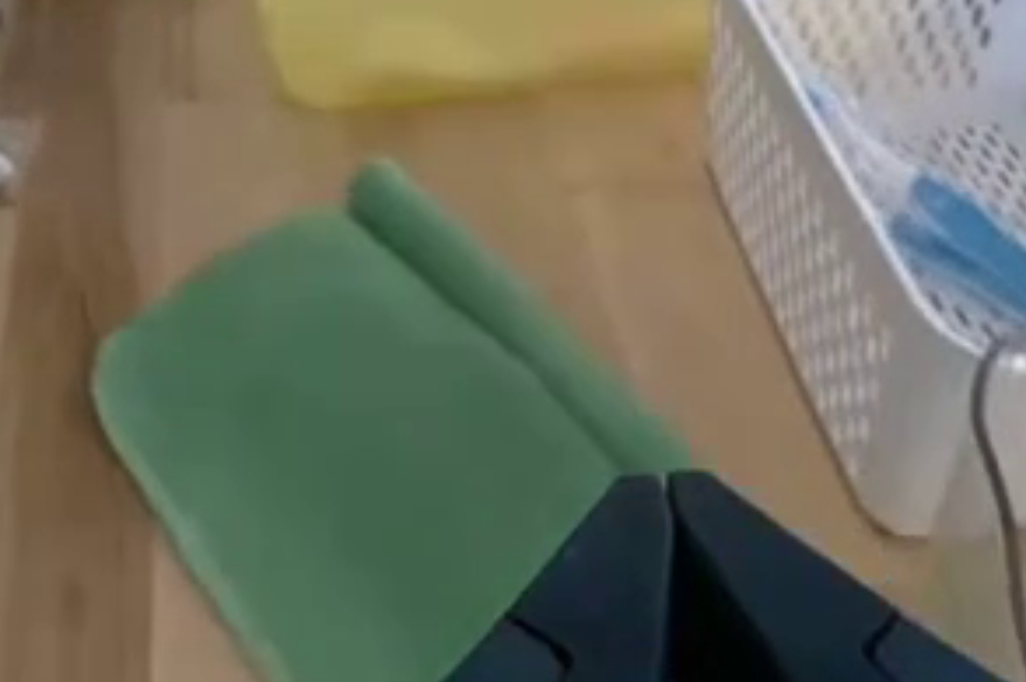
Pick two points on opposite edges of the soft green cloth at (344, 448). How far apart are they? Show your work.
Real size ≈ 11.5 cm
Edge pixels: (201, 576), (523, 290)
Size in pixels = √((523 - 201)² + (576 - 290)²) = 431 px
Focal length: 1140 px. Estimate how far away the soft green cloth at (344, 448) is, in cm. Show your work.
Distance from the camera = focal length · real size / size in pixels = 1140 · 11.5 / 431 = 30.4 cm
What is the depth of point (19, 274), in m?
0.343
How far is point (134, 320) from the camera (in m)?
0.331
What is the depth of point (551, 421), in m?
0.299
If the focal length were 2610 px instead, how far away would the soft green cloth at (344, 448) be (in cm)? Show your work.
Distance from the camera = focal length · real size / size in pixels = 2610 · 11.5 / 431 = 69.6 cm
